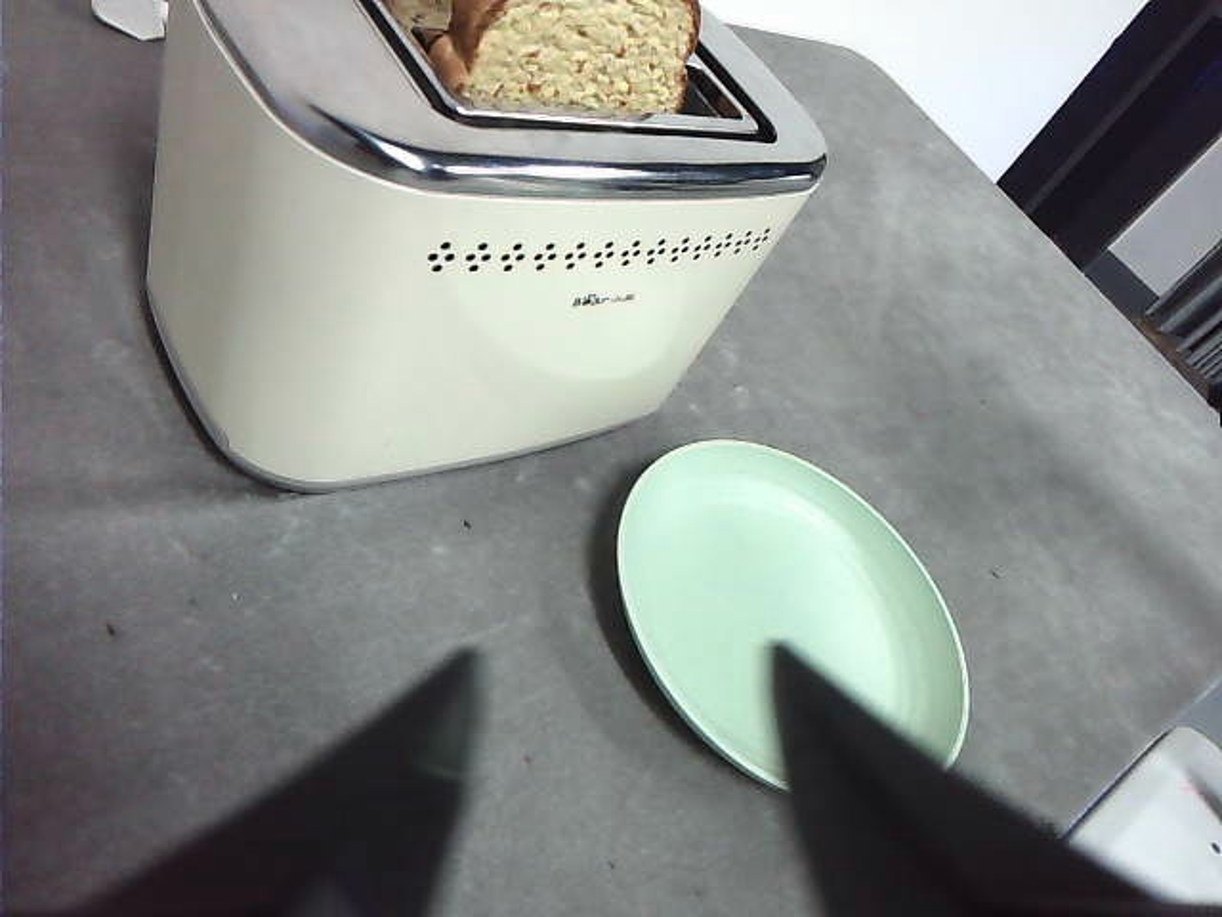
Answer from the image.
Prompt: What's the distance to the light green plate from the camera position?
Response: 18.4in

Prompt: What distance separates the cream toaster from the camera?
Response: 10.7in

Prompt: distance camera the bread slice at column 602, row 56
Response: 12.5in

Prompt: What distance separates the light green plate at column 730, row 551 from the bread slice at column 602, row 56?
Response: 10.1in

